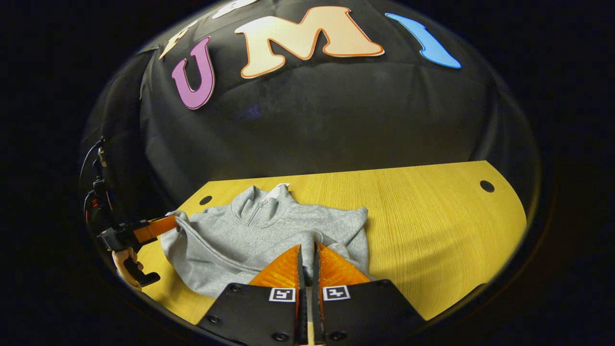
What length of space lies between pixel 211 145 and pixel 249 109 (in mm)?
242

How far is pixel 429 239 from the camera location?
174mm

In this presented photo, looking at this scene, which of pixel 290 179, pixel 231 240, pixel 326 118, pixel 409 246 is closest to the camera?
pixel 409 246

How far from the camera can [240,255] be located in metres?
0.210

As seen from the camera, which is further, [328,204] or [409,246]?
[328,204]

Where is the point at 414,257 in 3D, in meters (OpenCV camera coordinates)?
(0.156, 0.134, 0.156)

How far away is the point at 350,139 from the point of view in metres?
0.382

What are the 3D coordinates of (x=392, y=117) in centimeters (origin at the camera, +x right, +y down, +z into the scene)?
(20.9, -17.1, 31.6)

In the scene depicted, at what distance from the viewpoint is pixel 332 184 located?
40.6 centimetres

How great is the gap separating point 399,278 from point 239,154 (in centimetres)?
56.6

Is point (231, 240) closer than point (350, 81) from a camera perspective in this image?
Yes

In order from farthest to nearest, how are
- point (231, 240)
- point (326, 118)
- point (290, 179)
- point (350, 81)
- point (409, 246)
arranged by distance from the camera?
point (290, 179), point (326, 118), point (350, 81), point (231, 240), point (409, 246)

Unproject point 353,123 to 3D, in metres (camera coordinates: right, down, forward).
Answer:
(0.112, -0.152, 0.353)

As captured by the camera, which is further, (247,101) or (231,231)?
(247,101)

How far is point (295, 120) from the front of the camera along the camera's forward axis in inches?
14.96

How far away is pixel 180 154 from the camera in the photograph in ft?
1.809

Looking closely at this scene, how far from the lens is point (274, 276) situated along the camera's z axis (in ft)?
0.260

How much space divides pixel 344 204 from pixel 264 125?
32.0cm

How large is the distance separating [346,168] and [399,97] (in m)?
0.276

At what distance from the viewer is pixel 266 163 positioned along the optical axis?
49.4cm

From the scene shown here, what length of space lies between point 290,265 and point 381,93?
0.402 m

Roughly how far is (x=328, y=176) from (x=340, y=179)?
4.3cm

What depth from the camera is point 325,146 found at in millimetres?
411
